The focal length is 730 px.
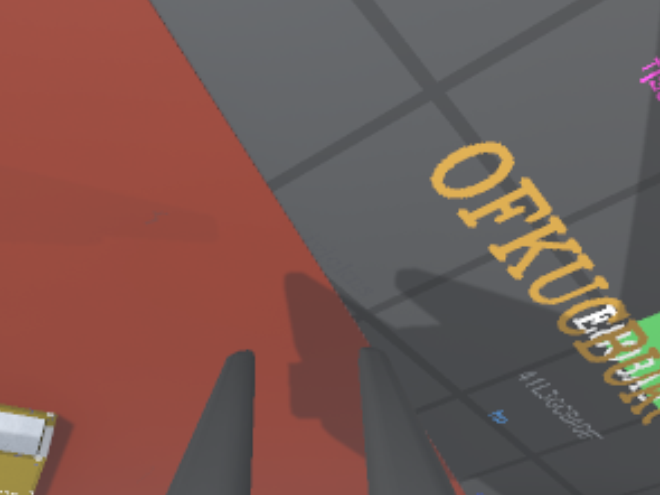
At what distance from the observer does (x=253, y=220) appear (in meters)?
0.144

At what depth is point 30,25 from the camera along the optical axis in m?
0.110

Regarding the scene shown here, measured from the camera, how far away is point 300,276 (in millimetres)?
157

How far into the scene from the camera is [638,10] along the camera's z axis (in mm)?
113

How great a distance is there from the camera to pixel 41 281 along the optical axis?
0.508 ft

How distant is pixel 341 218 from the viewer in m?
0.145

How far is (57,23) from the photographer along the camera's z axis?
0.361ft
